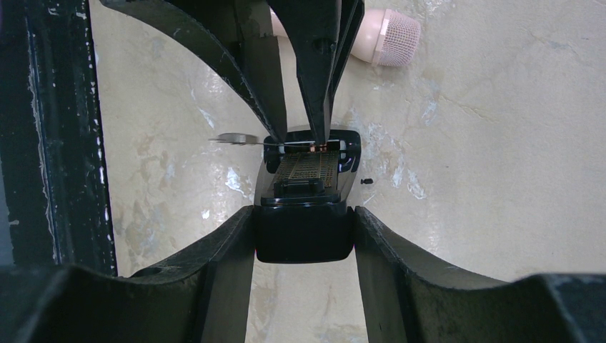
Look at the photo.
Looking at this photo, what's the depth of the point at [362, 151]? approx. 31.5 cm
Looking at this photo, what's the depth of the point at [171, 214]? approx. 33.4 cm
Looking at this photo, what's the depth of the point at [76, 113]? approx. 32.9 cm
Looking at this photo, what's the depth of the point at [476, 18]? approx. 29.8 cm
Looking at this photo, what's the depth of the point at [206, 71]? approx. 32.0 cm
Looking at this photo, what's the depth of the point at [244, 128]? approx. 32.1 cm
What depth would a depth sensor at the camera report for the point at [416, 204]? approx. 31.5 cm
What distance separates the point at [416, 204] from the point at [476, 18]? approx. 19.1 cm
